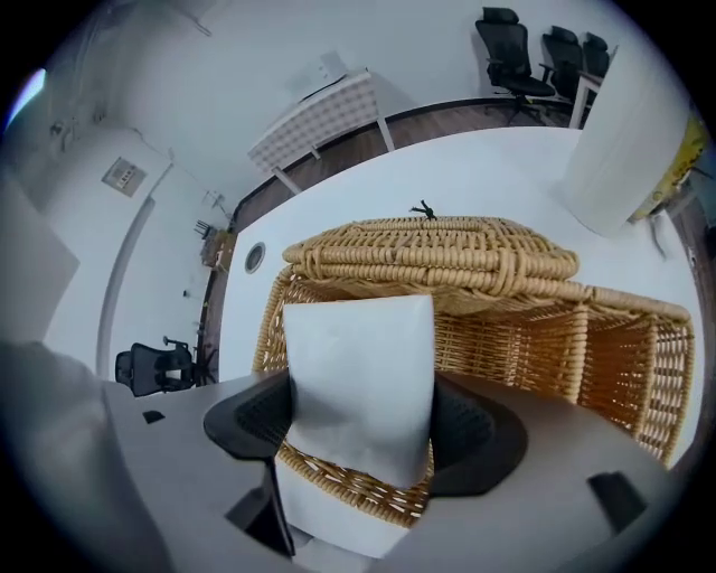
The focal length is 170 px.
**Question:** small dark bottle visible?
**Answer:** Nope

